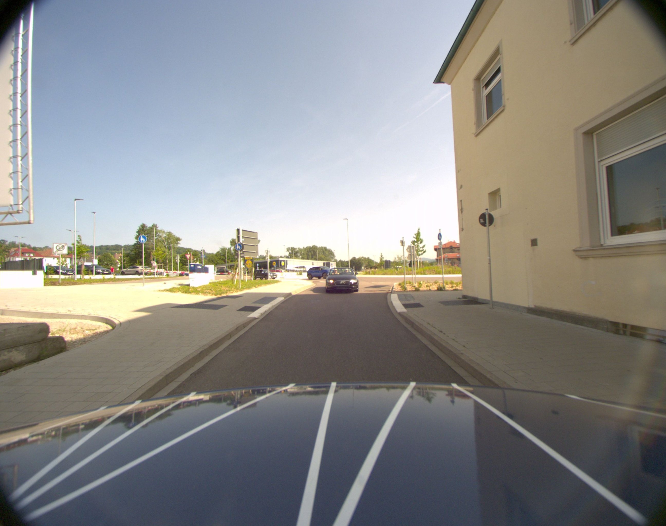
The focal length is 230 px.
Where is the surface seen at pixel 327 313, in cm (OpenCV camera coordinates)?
(-24, 167, 807)

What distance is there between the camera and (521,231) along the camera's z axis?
5.77m

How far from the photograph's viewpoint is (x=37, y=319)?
606 centimetres

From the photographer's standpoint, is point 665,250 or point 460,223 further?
point 460,223

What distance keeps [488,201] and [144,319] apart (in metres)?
10.5

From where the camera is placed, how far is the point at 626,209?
17.9ft

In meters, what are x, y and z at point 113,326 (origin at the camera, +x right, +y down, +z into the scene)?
(-5.57, 1.53, 5.89)

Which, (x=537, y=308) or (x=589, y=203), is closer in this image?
(x=589, y=203)

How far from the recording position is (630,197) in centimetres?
547

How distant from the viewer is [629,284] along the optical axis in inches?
146

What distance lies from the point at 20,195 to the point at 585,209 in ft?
30.7

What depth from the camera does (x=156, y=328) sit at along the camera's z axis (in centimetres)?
587

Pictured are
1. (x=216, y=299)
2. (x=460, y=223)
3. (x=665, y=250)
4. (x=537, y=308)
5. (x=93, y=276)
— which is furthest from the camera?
(x=93, y=276)

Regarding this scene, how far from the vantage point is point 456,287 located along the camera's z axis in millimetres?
13088

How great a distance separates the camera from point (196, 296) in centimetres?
1056

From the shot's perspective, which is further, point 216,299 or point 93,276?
point 93,276

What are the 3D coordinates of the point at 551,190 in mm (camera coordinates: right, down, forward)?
(4602, -1583, 4946)

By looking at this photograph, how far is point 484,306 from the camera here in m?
7.29

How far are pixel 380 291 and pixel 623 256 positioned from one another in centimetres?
1000

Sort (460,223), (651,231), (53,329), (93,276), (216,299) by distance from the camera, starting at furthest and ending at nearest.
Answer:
1. (93,276)
2. (216,299)
3. (460,223)
4. (53,329)
5. (651,231)

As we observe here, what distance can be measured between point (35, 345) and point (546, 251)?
31.8 feet

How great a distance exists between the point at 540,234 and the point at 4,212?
32.1 feet

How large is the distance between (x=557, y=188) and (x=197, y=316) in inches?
380
